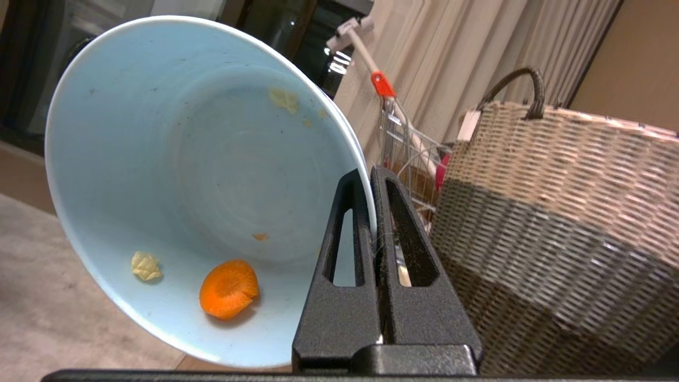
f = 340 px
how wide would u say the orange slice is
[centimeters] Tell me briefly.

The physical width of the orange slice comes out to 2.6 centimetres.

Q: distance between the orange slice and the dish (centimeters)? Tell me briefly.

Straight-line distance, the orange slice to the dish: 6.4 centimetres.

